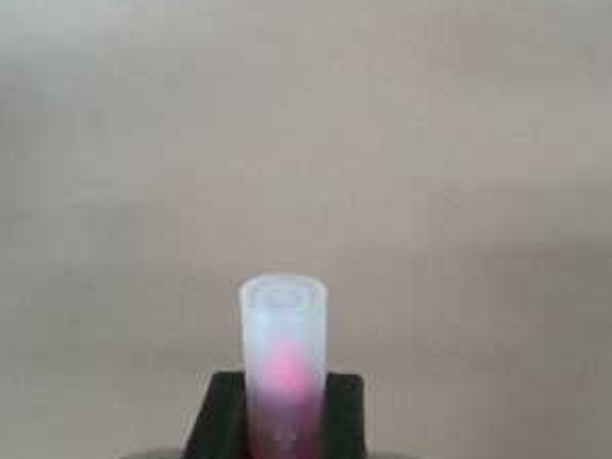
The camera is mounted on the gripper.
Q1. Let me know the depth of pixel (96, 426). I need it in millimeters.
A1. 299mm

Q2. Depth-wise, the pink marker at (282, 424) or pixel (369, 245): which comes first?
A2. the pink marker at (282, 424)

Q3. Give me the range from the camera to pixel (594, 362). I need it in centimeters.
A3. 26.7cm

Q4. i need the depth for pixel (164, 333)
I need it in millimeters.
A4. 285mm

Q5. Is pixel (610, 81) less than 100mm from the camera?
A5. nope

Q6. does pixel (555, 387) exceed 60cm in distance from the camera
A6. nope

